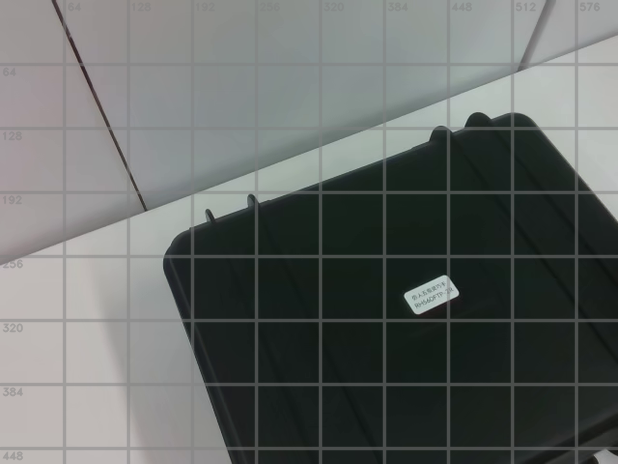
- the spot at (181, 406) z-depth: 41.4 cm
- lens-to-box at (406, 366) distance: 31.4 cm
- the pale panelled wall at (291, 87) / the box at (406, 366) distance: 25.3 cm
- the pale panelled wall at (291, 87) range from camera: 47.0 cm
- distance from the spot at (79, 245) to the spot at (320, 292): 24.1 cm
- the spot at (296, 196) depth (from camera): 37.5 cm
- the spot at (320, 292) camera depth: 33.9 cm
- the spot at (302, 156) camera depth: 52.4 cm
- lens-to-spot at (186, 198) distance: 50.6 cm
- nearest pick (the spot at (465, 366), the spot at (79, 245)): The spot at (465, 366)
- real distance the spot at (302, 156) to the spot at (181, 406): 23.5 cm
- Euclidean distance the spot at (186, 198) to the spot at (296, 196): 16.3 cm
